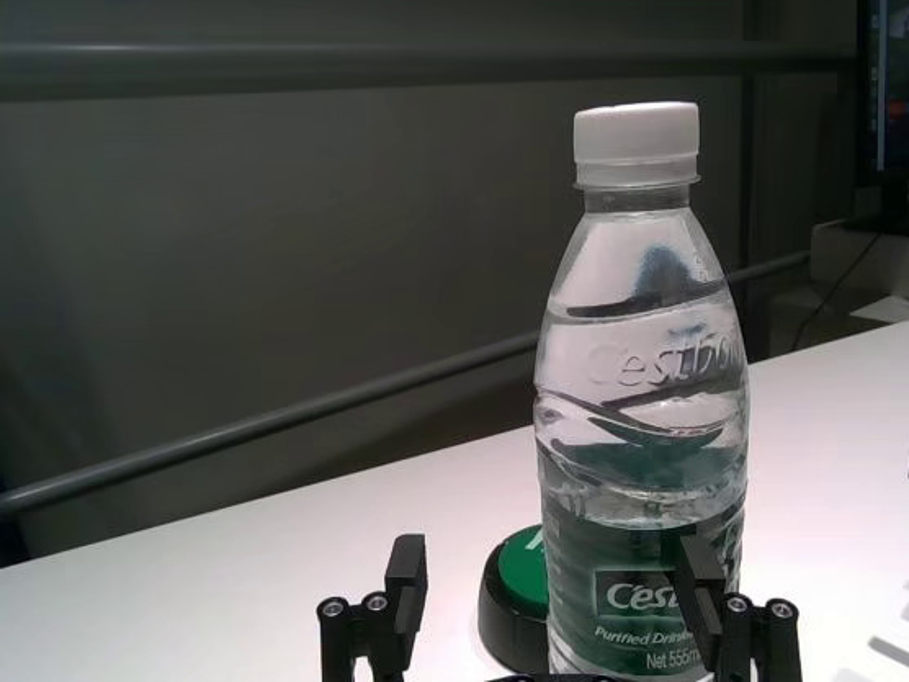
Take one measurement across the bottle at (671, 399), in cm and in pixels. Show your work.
Physical span ≈ 6.2 cm
Edges: (535, 399), (747, 399)
Apparent span = 747 - 535 = 212 px
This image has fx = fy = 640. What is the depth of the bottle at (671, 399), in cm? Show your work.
Distance from the camera = focal length · physical span / apparent span = 640 · 6.2 / 212 = 18.7 cm
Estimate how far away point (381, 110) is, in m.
0.852
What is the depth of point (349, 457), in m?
0.992
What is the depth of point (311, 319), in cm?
88.3
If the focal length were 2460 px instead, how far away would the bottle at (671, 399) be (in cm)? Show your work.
Distance from the camera = focal length · physical span / apparent span = 2460 · 6.2 / 212 = 71.9 cm
